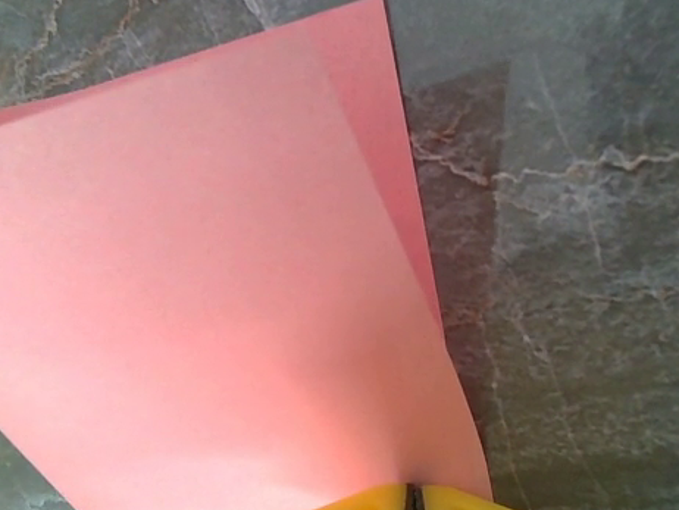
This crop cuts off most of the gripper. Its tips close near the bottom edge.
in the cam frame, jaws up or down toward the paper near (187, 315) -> up
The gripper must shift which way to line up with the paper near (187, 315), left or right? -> left
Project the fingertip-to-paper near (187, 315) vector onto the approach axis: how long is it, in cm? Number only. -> 1.5
